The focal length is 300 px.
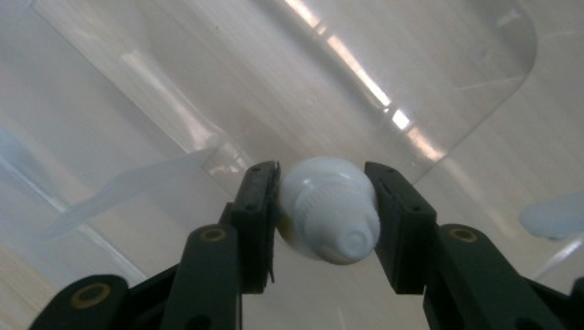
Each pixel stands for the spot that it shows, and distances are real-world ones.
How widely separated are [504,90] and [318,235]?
14.7 cm

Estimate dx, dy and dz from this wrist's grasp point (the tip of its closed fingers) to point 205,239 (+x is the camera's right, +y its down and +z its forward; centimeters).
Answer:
(-2.8, 1.1, -4.4)

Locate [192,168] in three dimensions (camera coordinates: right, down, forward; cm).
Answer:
(-5.7, 0.2, 17.2)

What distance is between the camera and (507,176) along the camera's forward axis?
0.546 feet

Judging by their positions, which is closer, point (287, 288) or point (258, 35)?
point (258, 35)

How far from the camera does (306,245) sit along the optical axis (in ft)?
0.26

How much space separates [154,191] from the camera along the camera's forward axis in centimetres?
17.5

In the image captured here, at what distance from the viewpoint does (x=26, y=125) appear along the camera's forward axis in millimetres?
170

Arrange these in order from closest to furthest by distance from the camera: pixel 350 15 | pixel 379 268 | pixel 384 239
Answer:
pixel 384 239, pixel 350 15, pixel 379 268

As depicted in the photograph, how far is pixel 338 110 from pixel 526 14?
106 millimetres

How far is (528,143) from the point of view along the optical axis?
16.3 cm

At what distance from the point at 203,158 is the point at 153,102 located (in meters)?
0.04

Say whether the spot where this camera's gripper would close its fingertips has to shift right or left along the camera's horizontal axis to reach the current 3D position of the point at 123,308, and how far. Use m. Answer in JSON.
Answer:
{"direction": "left", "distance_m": 0.039}

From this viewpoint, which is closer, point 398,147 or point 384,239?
point 384,239

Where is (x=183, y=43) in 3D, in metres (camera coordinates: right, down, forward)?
(-0.057, -0.065, 0.159)

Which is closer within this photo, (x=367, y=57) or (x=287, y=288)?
(x=367, y=57)

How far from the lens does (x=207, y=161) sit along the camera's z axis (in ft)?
0.56

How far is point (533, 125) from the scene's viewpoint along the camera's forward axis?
6.33 inches

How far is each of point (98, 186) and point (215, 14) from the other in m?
0.12

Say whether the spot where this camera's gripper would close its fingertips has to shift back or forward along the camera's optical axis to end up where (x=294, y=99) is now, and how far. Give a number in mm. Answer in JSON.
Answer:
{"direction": "forward", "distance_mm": 50}

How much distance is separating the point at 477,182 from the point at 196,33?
0.572 ft

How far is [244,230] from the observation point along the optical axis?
2.92 inches

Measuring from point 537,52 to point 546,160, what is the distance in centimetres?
5.8

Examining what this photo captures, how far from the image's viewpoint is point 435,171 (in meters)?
0.17

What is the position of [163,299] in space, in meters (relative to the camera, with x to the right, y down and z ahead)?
(-0.028, 0.029, 0.064)

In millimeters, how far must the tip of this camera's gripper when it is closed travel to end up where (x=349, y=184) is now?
30

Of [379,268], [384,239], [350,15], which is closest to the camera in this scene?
[384,239]
